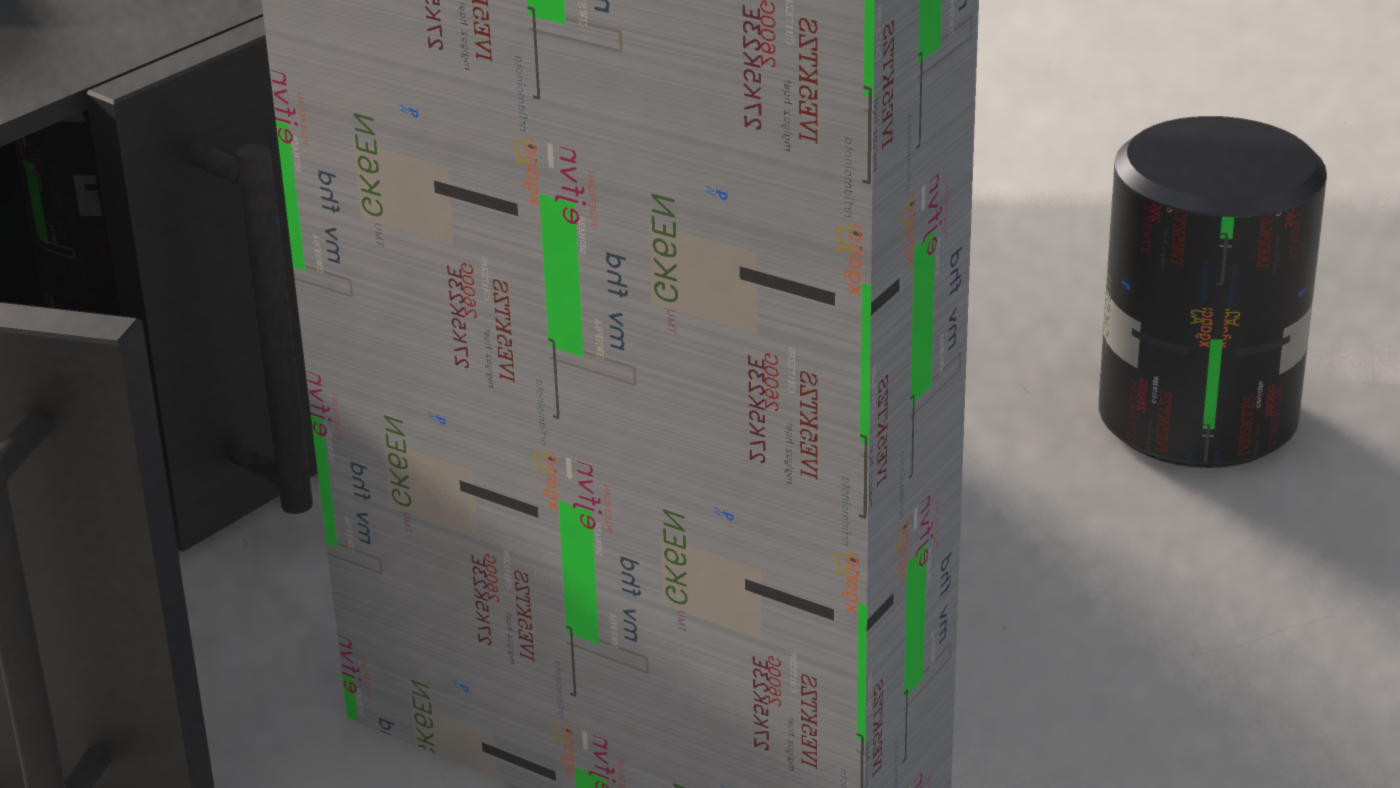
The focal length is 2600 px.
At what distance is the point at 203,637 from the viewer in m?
0.875

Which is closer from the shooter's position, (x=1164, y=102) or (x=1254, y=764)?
(x=1254, y=764)

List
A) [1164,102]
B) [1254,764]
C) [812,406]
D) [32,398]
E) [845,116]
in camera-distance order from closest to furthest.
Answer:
[845,116]
[812,406]
[32,398]
[1254,764]
[1164,102]

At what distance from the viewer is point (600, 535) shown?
0.731 meters

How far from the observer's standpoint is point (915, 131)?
63.6 cm

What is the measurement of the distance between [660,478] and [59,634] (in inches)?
7.36

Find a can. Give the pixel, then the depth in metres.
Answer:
(1210, 289), 0.907 metres

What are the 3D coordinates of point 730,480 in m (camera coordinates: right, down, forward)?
(0.008, 0.023, 0.694)

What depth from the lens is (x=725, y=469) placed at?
2.274 feet

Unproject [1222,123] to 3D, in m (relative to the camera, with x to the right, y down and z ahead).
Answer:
(0.189, -0.098, 0.942)

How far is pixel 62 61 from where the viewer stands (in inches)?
33.49

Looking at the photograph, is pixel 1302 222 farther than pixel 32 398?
Yes

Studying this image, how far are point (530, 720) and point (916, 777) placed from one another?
119 millimetres

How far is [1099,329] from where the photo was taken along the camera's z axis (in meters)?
1.037

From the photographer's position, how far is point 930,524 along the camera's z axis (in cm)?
71.0

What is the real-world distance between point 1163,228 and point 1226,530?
10.9 cm

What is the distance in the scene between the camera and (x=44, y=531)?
2.412 ft

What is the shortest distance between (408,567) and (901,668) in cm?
15.9
